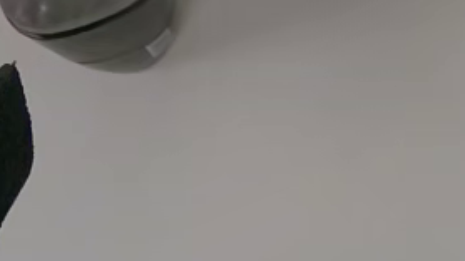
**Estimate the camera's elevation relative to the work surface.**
about 0.367 m

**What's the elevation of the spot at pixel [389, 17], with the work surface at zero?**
about 0.000 m

